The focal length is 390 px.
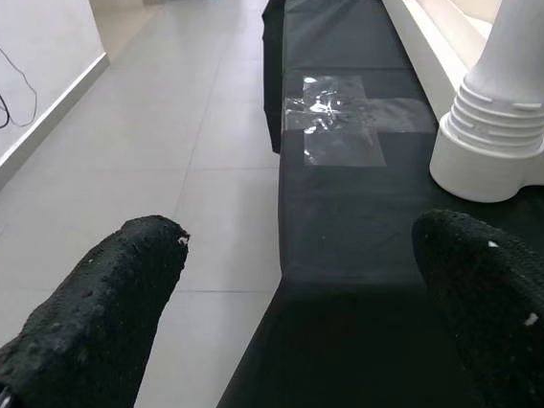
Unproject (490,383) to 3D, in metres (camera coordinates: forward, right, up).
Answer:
(0.071, 0.039, -0.032)

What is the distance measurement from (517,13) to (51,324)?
0.237 m

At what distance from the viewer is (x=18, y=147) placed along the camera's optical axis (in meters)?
1.467

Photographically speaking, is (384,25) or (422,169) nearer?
(422,169)

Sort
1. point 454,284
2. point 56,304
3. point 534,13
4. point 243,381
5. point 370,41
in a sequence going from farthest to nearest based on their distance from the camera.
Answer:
point 370,41
point 243,381
point 534,13
point 454,284
point 56,304

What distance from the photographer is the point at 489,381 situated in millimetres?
71

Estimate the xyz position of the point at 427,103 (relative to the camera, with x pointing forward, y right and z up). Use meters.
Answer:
(0.354, 0.142, 0.092)

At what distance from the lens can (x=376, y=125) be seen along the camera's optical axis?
1.073 ft

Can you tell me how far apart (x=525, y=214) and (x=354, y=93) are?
187mm

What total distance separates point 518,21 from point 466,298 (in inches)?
7.18

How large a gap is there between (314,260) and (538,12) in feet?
0.548

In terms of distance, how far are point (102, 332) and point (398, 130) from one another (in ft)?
0.990

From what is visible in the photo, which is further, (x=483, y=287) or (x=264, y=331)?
(x=264, y=331)

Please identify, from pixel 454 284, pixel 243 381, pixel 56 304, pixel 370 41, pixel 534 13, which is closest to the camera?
pixel 56 304

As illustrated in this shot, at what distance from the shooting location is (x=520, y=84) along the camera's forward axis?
208 millimetres

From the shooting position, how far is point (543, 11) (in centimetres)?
18.6

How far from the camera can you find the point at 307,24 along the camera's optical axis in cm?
52.7

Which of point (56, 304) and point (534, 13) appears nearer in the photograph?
point (56, 304)

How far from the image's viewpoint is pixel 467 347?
0.078m

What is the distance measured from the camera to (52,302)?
0.064 meters

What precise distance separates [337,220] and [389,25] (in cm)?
39.2

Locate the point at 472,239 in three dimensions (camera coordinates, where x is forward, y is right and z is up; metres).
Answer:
(0.080, 0.041, -0.007)

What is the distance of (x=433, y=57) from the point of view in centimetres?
34.5
